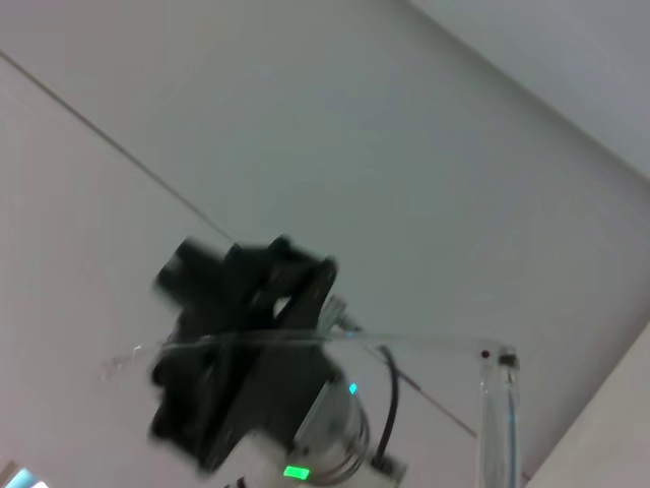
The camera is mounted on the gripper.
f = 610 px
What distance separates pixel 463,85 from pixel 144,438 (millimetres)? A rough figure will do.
585 mm
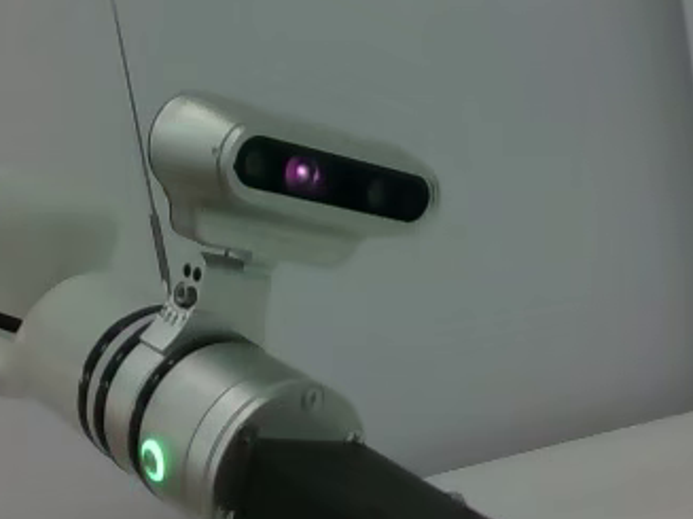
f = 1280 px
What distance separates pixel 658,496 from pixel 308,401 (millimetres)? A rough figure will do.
384 mm
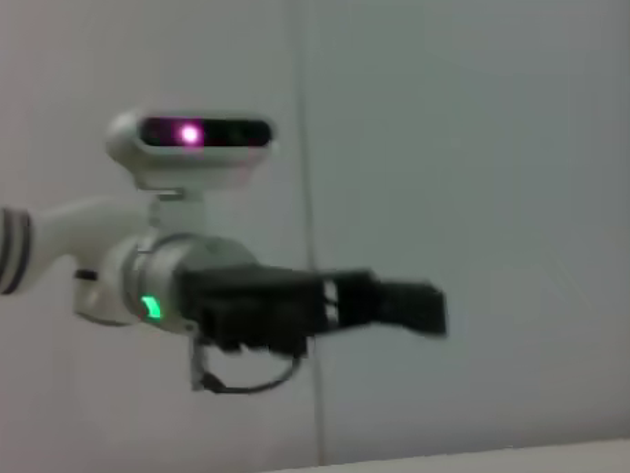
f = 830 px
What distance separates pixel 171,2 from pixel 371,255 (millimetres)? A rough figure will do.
311 mm
